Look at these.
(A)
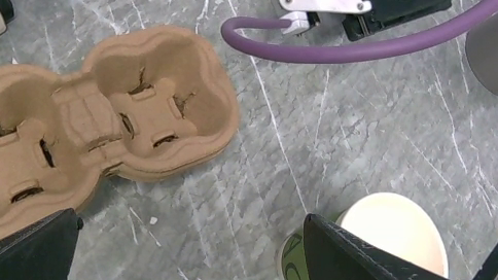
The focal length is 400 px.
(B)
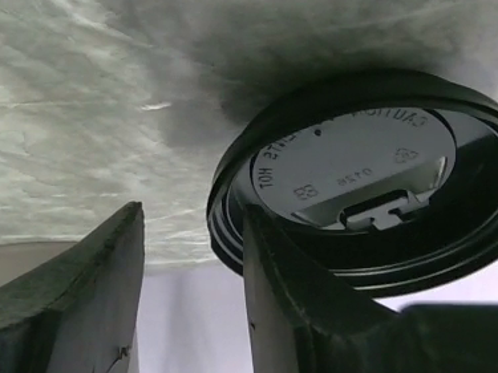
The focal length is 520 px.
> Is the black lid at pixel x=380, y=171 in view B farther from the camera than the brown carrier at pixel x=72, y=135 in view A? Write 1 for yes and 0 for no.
0
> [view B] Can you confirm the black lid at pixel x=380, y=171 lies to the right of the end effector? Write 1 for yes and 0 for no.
1
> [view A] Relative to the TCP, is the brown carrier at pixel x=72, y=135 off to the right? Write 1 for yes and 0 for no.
0
